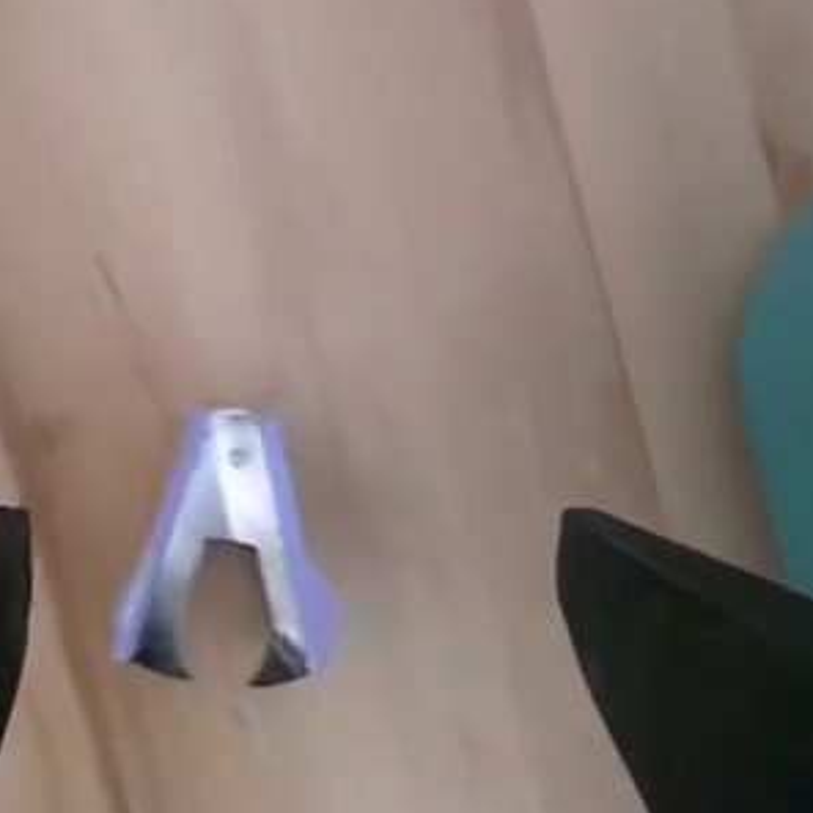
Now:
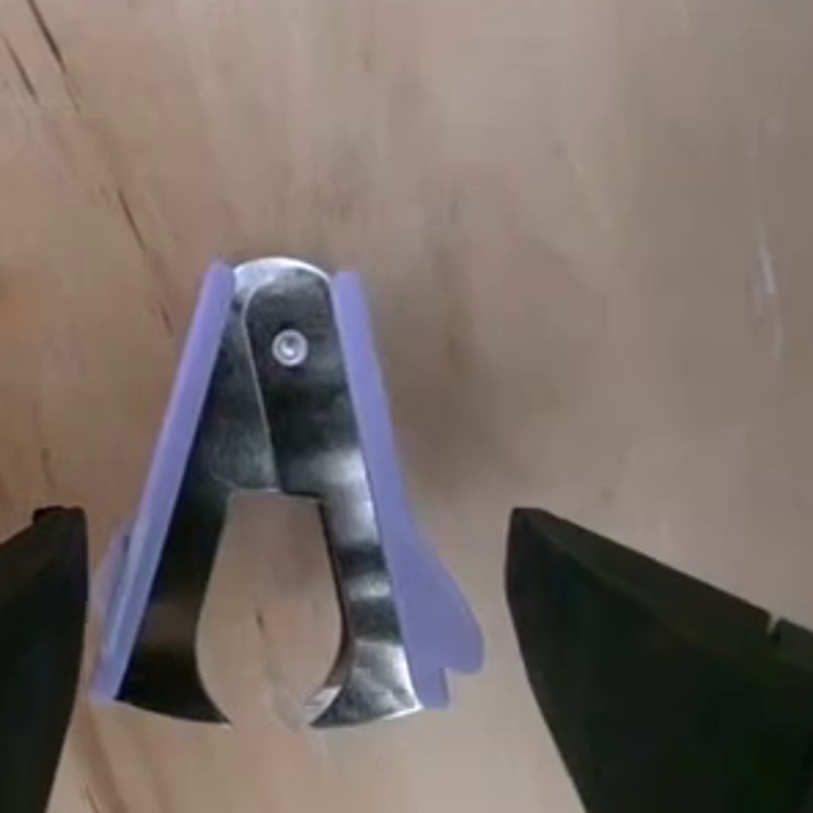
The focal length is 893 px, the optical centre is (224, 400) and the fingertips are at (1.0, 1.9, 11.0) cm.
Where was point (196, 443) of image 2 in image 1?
[181, 509]
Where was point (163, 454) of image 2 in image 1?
[162, 518]
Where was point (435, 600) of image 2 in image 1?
[323, 607]
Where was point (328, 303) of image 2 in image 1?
[259, 434]
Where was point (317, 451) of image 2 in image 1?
[252, 517]
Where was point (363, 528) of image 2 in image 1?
[279, 564]
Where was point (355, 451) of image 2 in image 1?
[274, 518]
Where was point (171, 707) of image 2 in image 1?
[158, 667]
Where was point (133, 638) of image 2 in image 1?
[140, 617]
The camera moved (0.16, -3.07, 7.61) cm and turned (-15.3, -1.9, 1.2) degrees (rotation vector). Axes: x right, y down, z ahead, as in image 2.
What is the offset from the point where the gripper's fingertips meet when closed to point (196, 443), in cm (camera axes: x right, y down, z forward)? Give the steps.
Same point in image 1: (181, 509)
Lens distortion: small
With the camera's turn undone = (181, 509) rotated by (15.3, 1.9, -1.2) degrees = (211, 270)
Parallax in y = 270 - 443 = -173 px
Pixels from centre = 270 - 400 = -130 px
Depth = (focal length * move down - pixels from centre * move ahead) / parallax = (893 * (-3.07) - (-130) * 7.61) / (-173) = (-2741.51 - (-989.3)) / (-173) = -1752.21 / (-173) = 10.1 cm
Right of the camera = (x - centre x) * depth / focal length = (196 - 224) * 10.1 / 893 = -0.3 cm
Down from the camera = (y - centre y) * depth / focal length = (443 - 400) * 10.1 / 893 = 0.5 cm
From the fingertips = (right, down, depth) - fingertips = (-0.3, 0.5, 10.1) - (1.0, 1.9, 11.0) = (-1.3, -1.4, -0.9) cm
Between the fingers? maybe
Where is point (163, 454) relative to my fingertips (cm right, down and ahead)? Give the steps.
Same point in image 1: (162, 518)
Lens distortion: small
With the camera's turn undone = (162, 518) rotated by (15.3, 1.9, -1.2) degrees = (192, 279)
Parallax in y = 279 - 454 = -175 px
Pixels from centre = 279 - 400 = -121 px
Depth = (focal length * move down - pixels from centre * move ahead) / parallax = (893 * (-3.07) - (-121) * 7.61) / (-175) = (-2741.51 - (-920.81)) / (-175) = -1820.7 / (-175) = 10.4 cm
Right of the camera = (x - centre x) * depth / focal length = (163 - 224) * 10.4 / 893 = -0.7 cm
Down from the camera = (y - centre y) * depth / focal length = (454 - 400) * 10.4 / 893 = 0.6 cm
From the fingertips = (right, down, depth) - fingertips = (-0.7, 0.6, 10.4) - (1.0, 1.9, 11.0) = (-1.7, -1.3, -0.6) cm
Between the fingers? maybe
